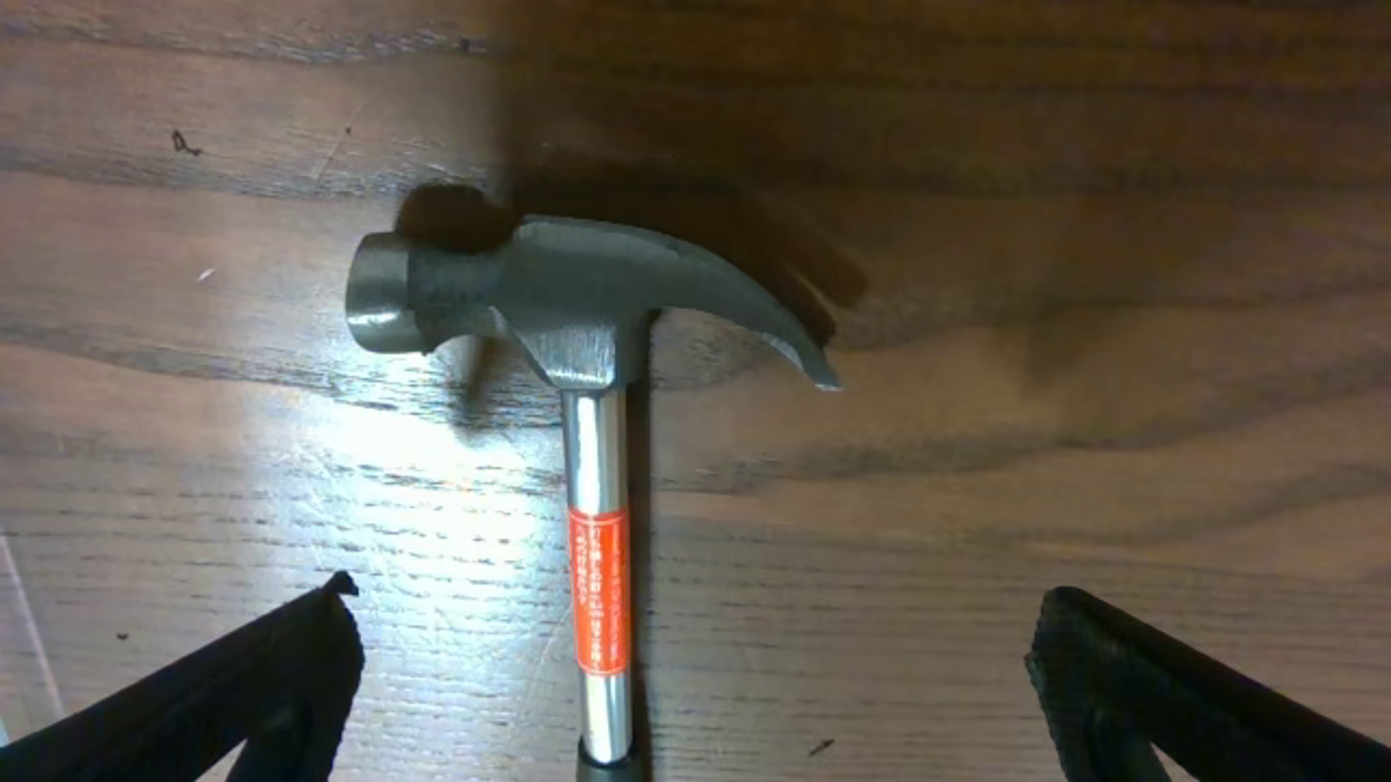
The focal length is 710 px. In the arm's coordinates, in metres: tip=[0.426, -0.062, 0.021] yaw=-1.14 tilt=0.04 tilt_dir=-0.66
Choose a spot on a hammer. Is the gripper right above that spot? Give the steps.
Hammer: pixel (561, 292)
Where the gripper would land: (682, 513)
Gap right in the picture ≈ -0.017 m
Gap up in the picture ≈ 0.045 m
Picture right, in the arm's axes = (cos(yaw), sin(yaw)) = (cos(-1.14), sin(-1.14)) = (0.418, -0.909)
Picture up, in the arm's axes = (-sin(yaw), cos(yaw)) = (0.909, 0.418)
Move = gap right × picture right + gap up × picture up = -0.017 × (0.418, -0.909) + 0.045 × (0.909, 0.418) = (0.034, 0.034) m
Goal = tip + move = (0.426, -0.062) + (0.034, 0.034) = (0.460, -0.028) m
Length of the move = √(0.034² + 0.034²) = 0.048 m
Lined up (within 0.02 m)? 0.048 ≥ 0.02, so no
